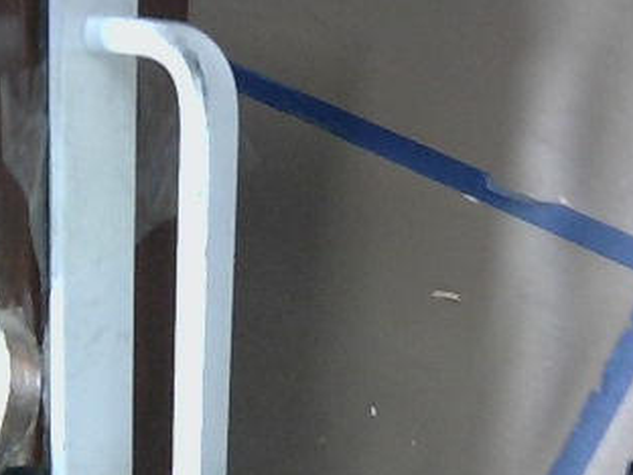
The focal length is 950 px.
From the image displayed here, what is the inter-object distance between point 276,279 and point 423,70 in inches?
3.79

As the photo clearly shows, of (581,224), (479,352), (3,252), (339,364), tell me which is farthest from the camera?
(339,364)

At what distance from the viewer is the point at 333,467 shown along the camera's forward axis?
1.181ft

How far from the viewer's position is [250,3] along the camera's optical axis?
349 millimetres

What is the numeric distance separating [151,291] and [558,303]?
0.145m

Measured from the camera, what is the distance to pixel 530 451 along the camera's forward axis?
32.2 centimetres

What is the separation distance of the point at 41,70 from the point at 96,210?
0.032 meters

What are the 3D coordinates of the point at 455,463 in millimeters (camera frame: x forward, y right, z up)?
(335, 49, -80)

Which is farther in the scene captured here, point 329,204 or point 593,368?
point 329,204

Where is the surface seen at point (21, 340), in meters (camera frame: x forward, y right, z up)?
(0.197, -0.062, -0.022)

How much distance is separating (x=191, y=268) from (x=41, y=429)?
0.166 ft

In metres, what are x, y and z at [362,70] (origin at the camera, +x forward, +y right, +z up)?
(0.331, 0.016, 0.058)

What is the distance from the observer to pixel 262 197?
1.175ft

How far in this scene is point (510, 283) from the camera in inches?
12.45

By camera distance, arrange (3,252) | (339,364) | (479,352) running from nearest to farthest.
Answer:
1. (3,252)
2. (479,352)
3. (339,364)

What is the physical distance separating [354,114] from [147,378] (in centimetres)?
14.3

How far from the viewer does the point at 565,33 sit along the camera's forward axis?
297mm

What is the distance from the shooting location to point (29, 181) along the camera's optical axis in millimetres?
188

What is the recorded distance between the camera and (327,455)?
36.1cm

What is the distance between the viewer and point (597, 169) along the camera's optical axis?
0.298 m

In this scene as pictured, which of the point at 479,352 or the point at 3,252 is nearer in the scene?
the point at 3,252

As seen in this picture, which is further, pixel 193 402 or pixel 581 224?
pixel 581 224

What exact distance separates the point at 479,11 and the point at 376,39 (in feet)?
0.122
